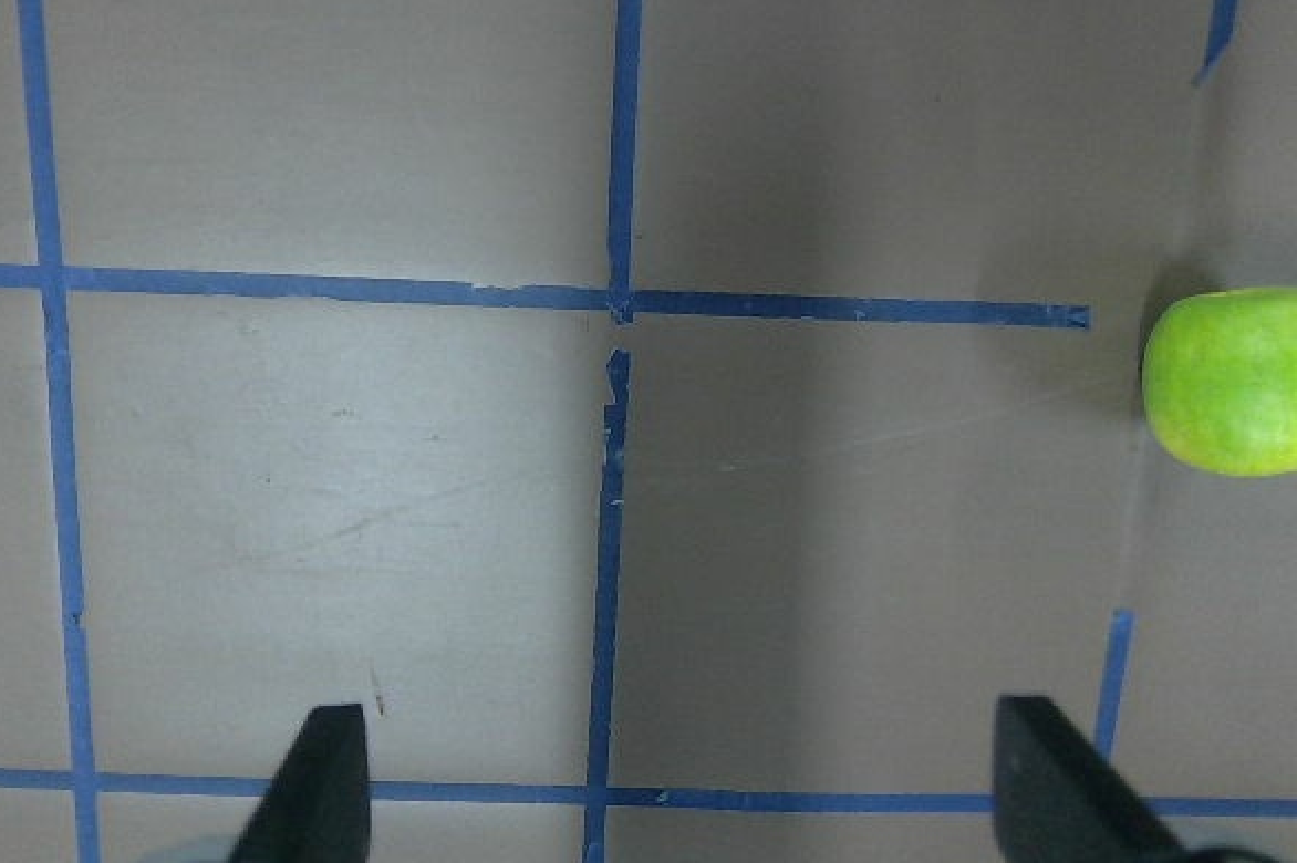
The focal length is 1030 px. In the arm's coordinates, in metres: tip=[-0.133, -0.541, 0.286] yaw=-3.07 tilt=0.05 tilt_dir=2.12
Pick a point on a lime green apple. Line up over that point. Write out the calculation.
Lime green apple: at (1220, 355)
Going straight down, the gripper lands at: (611, 379)
Gap right in the image ≈ 0.241 m
Gap up in the image ≈ 0.013 m
Image right, in the arm's axes = (cos(yaw), sin(yaw)) = (cos(-3.07), sin(-3.07)) = (-0.997, -0.072)
Image up, in the arm's axes = (-sin(yaw), cos(yaw)) = (0.072, -0.997)
Move = gap right · image right + gap up · image up = 0.241 · (-0.997, -0.072) + 0.013 · (0.072, -0.997) = (-0.239, -0.030) m
Target = tip + move = (-0.133, -0.541) + (-0.239, -0.030) = (-0.372, -0.571) m
Distance to move = √((-0.239)² + (-0.030)²) = 0.241 m
Lined up before the move (within 0.02 m)? 0.241 ≥ 0.02, so no
